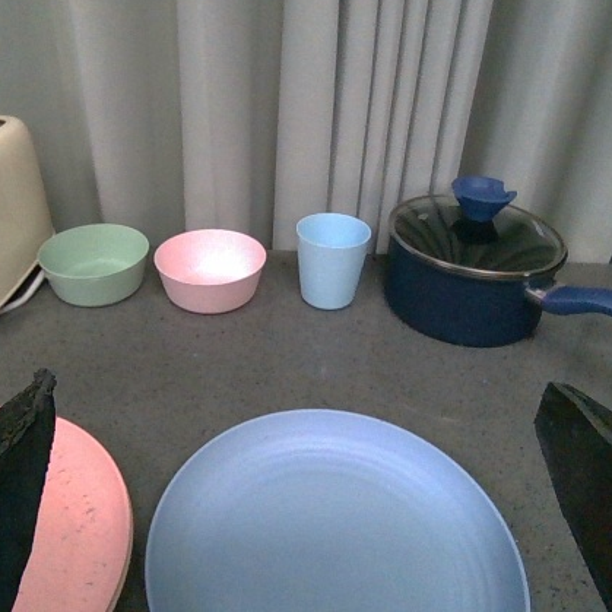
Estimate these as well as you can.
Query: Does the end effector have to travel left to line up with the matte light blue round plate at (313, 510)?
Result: No.
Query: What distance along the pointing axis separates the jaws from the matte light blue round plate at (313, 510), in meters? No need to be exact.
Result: 0.18
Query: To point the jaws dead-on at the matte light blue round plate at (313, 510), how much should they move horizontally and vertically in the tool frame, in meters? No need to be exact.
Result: 0.04 right and 0.26 down
